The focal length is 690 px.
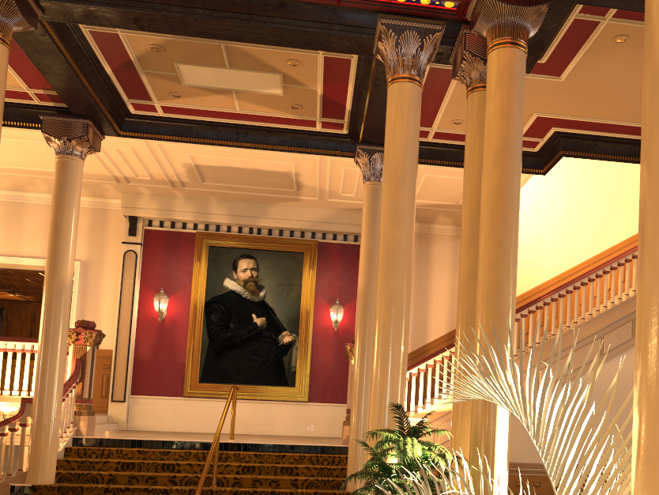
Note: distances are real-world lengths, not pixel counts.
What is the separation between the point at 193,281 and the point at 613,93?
30.0 feet

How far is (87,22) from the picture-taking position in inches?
309

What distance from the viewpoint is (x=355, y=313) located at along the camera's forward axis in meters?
14.8

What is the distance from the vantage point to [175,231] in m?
15.1

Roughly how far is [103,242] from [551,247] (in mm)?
9731

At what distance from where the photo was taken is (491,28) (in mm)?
6494

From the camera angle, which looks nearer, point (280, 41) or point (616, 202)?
point (280, 41)

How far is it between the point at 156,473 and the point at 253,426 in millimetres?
4590

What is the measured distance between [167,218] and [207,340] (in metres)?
2.64

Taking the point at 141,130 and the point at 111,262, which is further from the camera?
the point at 111,262

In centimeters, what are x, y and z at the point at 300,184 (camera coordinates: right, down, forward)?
(-54, -115, 1355)

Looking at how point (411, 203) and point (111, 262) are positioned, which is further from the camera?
point (111, 262)

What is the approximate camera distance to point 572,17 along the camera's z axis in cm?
732

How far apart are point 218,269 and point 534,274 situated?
6.96 metres

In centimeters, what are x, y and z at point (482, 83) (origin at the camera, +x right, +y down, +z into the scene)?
(153, -164, 719)

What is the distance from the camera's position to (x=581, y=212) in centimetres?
1569

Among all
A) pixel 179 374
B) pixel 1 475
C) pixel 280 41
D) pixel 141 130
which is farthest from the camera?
pixel 179 374

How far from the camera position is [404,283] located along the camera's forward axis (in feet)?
22.0

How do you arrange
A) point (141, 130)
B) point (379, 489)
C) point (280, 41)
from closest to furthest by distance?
point (379, 489) < point (280, 41) < point (141, 130)

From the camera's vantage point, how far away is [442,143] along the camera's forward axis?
35.3 feet

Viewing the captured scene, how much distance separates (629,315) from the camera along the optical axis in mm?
11312

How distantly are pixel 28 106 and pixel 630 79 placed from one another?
8156 mm

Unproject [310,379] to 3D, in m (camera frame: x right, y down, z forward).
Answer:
(-0.38, 2.76, 14.41)
